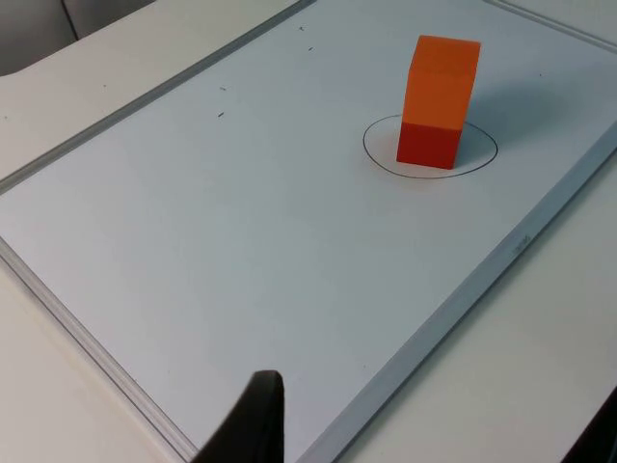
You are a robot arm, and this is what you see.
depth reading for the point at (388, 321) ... 43.6 cm
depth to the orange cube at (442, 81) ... 45.3 cm
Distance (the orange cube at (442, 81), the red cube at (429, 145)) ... 6.7 cm
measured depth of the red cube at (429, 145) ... 50.7 cm
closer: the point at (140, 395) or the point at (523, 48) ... The point at (140, 395)
